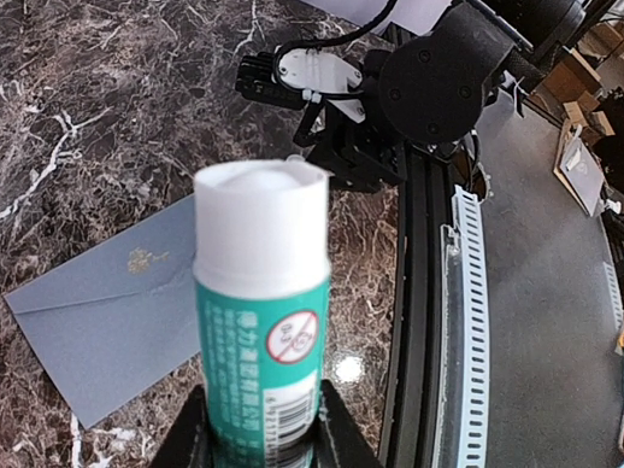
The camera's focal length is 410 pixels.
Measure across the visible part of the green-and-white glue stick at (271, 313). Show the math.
Real size ≈ 2.2 cm
Edges: (196, 313), (328, 313)
Apparent size = 328 − 196 = 132 px
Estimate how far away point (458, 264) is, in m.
0.403
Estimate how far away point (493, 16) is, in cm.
20.9
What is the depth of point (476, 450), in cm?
28.8
